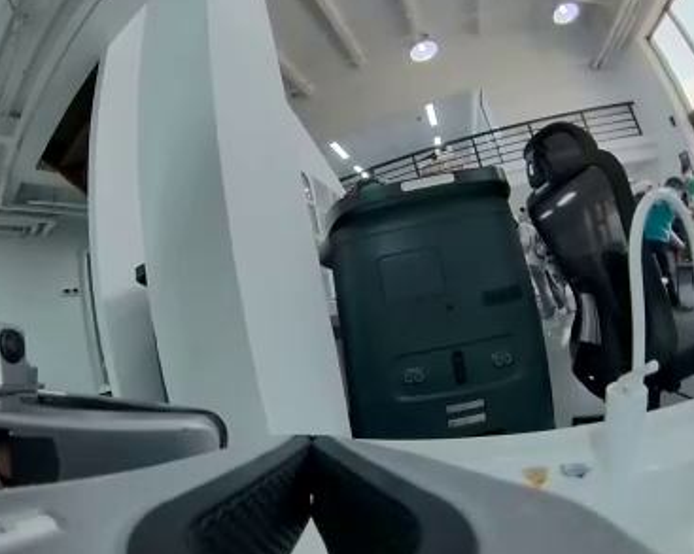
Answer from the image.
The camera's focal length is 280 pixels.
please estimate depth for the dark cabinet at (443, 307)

68.8 cm

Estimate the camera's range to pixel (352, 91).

565.2 cm

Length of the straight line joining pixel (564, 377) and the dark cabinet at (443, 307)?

80.2 cm

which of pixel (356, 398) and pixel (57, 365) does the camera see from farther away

pixel (57, 365)

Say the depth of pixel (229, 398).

33.7 cm

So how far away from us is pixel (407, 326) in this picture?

69.6 cm

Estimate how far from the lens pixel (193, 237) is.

35.3 cm

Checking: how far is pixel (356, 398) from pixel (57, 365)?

368.2 cm

